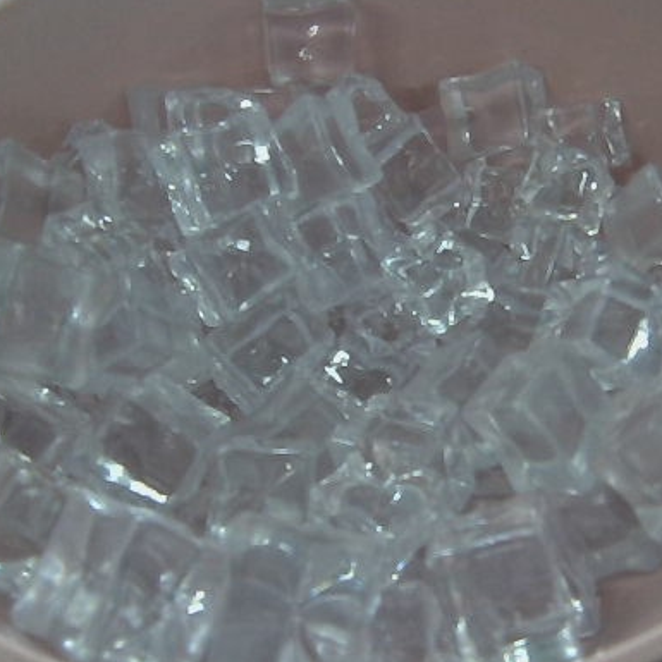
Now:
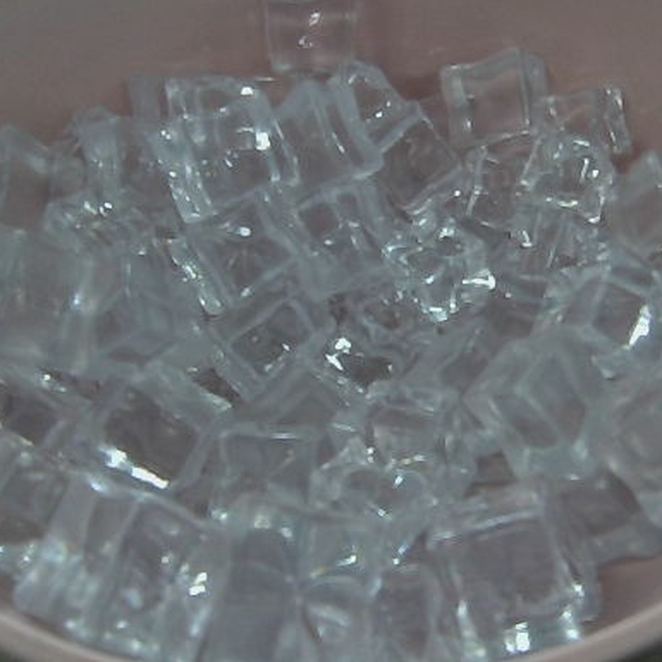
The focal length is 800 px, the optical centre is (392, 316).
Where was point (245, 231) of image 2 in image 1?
[244, 244]
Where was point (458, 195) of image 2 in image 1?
[457, 207]
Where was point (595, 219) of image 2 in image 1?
[594, 232]
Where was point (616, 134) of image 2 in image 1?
[615, 147]
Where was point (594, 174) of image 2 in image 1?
[592, 187]
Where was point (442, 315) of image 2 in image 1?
[441, 327]
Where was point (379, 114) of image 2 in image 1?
[378, 126]
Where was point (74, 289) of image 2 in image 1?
[73, 303]
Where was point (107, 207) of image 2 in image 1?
[106, 220]
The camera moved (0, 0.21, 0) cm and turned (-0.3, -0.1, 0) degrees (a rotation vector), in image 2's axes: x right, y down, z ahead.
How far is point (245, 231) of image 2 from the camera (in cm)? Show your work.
In image 1: (244, 244)
Lens distortion: small
With the camera's turn undone = (244, 244) rotated by (0.3, 0.1, 0) degrees = (245, 240)
Parallax in y = 240 − 231 = 9 px, too small to triangulate
Depth by eye ≈ 18.5 cm
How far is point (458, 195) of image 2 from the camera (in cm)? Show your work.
In image 1: (457, 207)
Lens distortion: small
With the camera's turn undone = (457, 207) rotated by (0.3, 0.1, 0) degrees = (458, 203)
Parallax in y = 203 − 195 = 8 px, too small to triangulate
Depth by eye ≈ 20.0 cm
